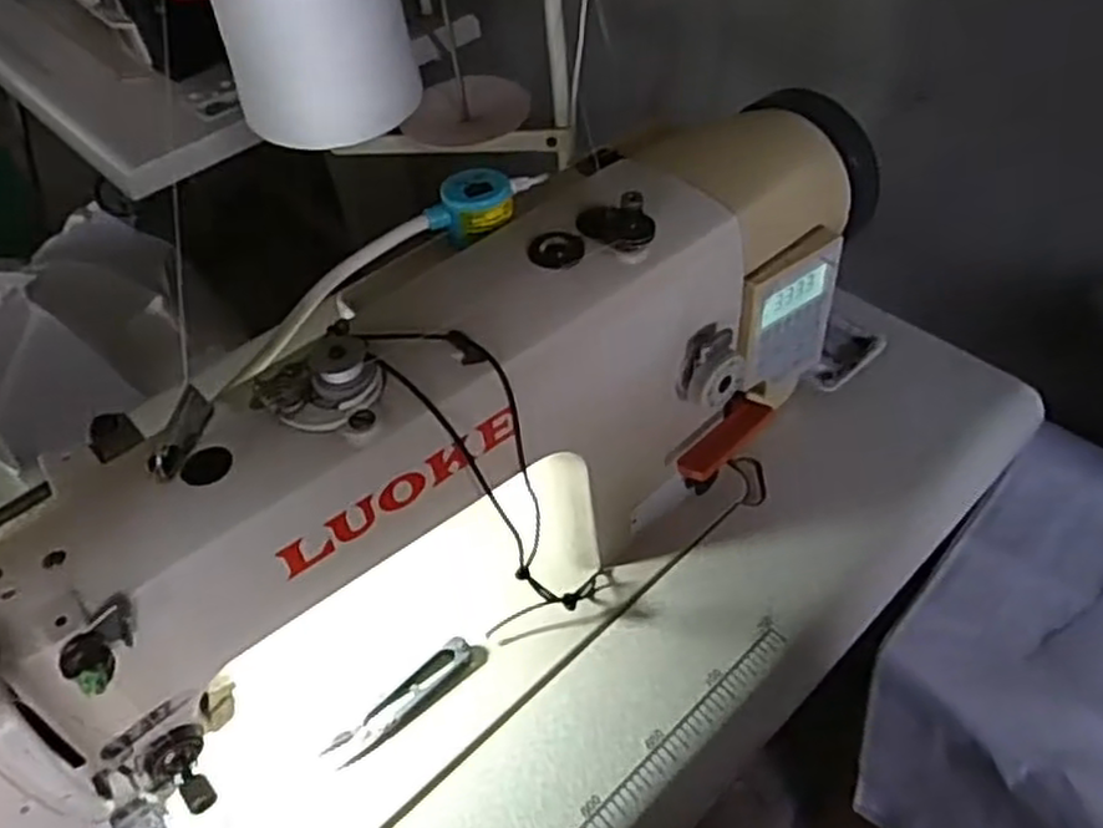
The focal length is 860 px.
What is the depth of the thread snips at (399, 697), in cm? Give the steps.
Opposite edges: (329, 763), (472, 643)
Actual size ≈ 11.0 cm
Size in pixels = sqrt((472 - 329)^2 + (763 - 643)^2) = 187 px
Depth = focal length * actual size / size in pixels = 860 * 11.0 / 187 = 50.6 cm
